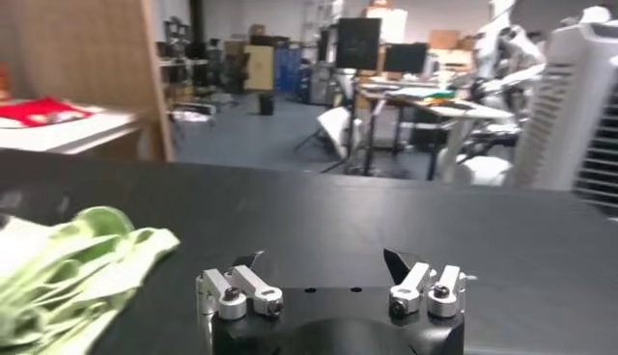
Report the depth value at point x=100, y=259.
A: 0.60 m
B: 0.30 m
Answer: B
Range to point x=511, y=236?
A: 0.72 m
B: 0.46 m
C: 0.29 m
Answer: B
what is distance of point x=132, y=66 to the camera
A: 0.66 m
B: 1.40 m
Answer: B
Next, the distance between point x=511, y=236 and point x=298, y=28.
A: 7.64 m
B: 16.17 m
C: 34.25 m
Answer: A
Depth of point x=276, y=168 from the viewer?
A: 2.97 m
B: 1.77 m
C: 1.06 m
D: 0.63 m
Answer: A
